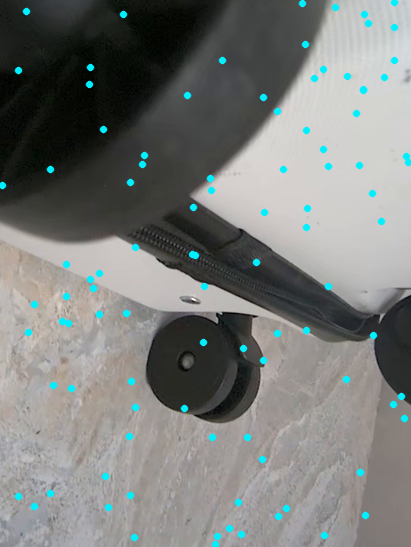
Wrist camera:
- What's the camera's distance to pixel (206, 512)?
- about 36.4 cm
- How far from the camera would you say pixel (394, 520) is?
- about 66.0 cm
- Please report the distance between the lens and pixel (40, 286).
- about 24.5 cm
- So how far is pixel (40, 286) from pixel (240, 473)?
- about 23.4 cm
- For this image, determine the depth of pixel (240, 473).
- about 40.0 cm
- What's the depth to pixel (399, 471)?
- about 69.8 cm
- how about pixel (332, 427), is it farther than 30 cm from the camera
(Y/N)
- Y
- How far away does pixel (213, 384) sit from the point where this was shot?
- about 29.3 cm
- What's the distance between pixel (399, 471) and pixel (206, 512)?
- about 41.5 cm
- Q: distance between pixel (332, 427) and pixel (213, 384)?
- about 30.1 cm
